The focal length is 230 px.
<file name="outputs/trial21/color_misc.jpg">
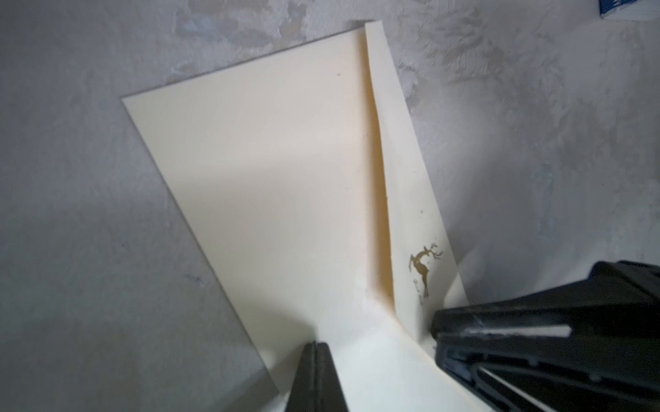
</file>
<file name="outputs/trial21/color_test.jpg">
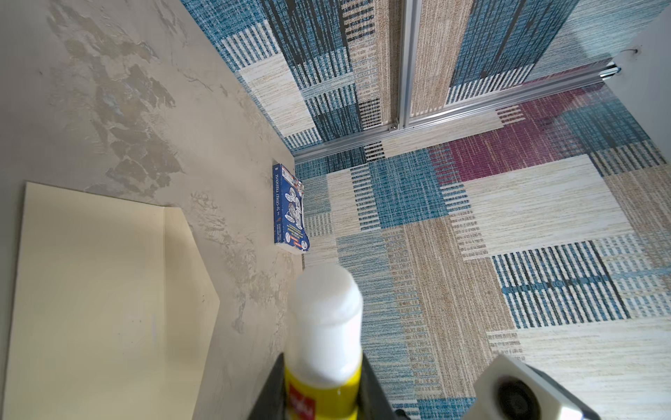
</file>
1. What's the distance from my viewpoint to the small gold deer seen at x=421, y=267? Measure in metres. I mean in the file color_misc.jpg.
Roughly 0.123 m from the viewpoint.
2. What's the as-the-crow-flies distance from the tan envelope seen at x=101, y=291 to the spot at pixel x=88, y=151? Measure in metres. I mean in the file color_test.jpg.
approx 0.114 m
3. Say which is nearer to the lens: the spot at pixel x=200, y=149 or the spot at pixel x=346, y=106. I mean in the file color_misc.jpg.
That's the spot at pixel x=200, y=149.
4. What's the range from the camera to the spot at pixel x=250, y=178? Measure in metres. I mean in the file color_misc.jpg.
About 0.089 m.
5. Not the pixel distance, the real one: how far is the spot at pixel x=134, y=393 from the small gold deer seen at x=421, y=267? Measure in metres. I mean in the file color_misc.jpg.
About 0.128 m, straight-line.
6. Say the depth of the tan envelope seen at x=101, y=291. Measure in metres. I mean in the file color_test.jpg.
I'd say 0.195 m.
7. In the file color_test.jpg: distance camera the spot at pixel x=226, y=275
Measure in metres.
It's 0.352 m away.
